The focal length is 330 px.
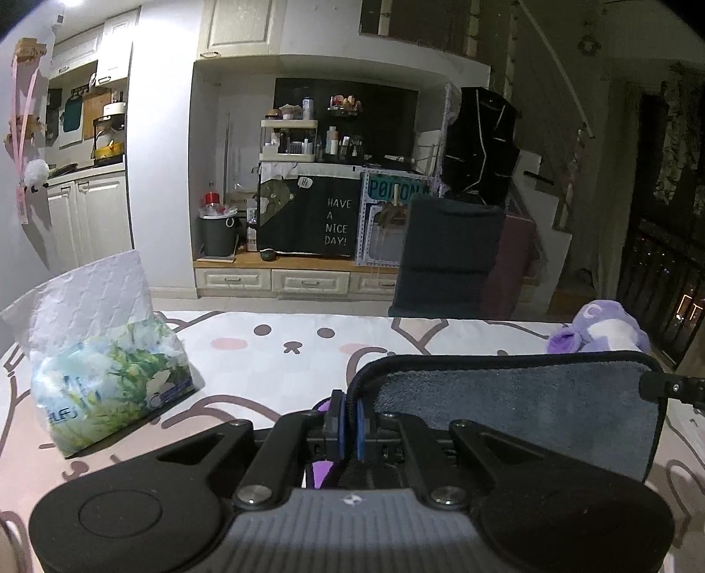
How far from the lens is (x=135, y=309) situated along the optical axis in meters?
0.277

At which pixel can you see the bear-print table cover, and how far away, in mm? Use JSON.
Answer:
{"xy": [282, 353], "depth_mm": 407}

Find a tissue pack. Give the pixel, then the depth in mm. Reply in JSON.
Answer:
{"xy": [102, 370], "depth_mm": 231}

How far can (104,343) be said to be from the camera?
241 mm

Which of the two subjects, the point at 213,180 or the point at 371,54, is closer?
the point at 371,54

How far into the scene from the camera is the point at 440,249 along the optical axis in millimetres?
1089

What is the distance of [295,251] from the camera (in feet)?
6.587

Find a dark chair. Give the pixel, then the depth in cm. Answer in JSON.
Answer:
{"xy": [450, 256], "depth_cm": 110.9}

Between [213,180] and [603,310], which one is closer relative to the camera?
[603,310]

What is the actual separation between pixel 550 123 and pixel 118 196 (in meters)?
2.832

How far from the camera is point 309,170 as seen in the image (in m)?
1.767

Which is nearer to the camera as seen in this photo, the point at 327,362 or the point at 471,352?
the point at 327,362

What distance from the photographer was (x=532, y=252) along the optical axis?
205.2 cm

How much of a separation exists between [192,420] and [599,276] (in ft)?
10.298

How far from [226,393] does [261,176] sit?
175.3cm

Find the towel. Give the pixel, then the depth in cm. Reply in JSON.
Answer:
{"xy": [520, 406], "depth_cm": 18.5}

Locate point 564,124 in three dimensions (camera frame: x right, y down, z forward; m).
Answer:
(1.444, -1.339, 1.584)

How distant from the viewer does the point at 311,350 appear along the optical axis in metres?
0.418

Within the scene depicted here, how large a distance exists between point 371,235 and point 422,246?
0.913m

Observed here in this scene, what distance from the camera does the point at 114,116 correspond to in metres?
1.368

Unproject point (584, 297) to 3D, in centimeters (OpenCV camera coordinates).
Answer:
(197.6, -21.1, 228.1)
